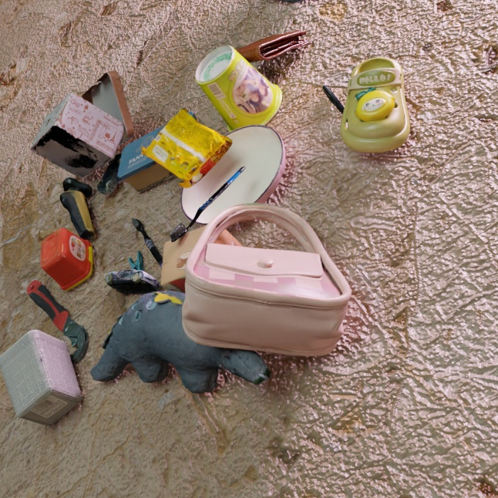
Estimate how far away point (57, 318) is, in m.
1.25
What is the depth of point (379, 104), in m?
0.94
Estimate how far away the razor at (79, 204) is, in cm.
137.3
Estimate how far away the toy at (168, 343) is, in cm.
95.7
